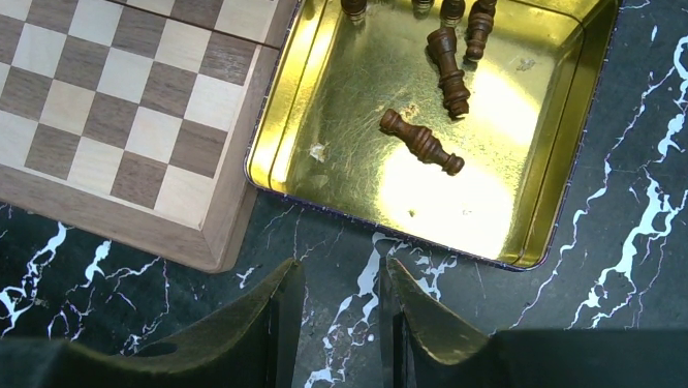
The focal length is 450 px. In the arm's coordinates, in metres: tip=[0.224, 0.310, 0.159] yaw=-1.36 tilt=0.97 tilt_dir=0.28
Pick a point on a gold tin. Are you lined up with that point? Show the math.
Gold tin: pixel (355, 66)
Going straight down, the gripper lands at: (368, 264)
Gap right in the image: about -0.007 m
Gap up in the image: about 0.128 m
Image right, in the arm's axes = (cos(yaw), sin(yaw)) = (cos(-1.36), sin(-1.36)) = (0.209, -0.978)
Image up, in the arm's axes = (-sin(yaw), cos(yaw)) = (0.978, 0.209)
Move = gap right * image right + gap up * image up = -0.007 * (0.209, -0.978) + 0.128 * (0.978, 0.209) = (0.124, 0.034) m
New position = tip + move = (0.224, 0.310) + (0.124, 0.034) = (0.348, 0.344) m
Distance to move = sqrt(0.124^2 + 0.034^2) = 0.129 m
Lined up (within 0.02 m)? 0.129 >= 0.02, so no
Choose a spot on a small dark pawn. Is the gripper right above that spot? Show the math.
Small dark pawn: pixel (487, 3)
Going straight down, the gripper lands at: (368, 264)
Gap right in the image: about 0.075 m
Gap up in the image: about 0.156 m
Image right, in the arm's axes = (cos(yaw), sin(yaw)) = (cos(-1.36), sin(-1.36)) = (0.209, -0.978)
Image up, in the arm's axes = (-sin(yaw), cos(yaw)) = (0.978, 0.209)
Move = gap right * image right + gap up * image up = 0.075 * (0.209, -0.978) + 0.156 * (0.978, 0.209) = (0.168, -0.041) m
New position = tip + move = (0.224, 0.310) + (0.168, -0.041) = (0.392, 0.269) m
Distance to move = sqrt(0.168^2 + (-0.041)^2) = 0.173 m
Lined up (within 0.02 m)? 0.173 >= 0.02, so no
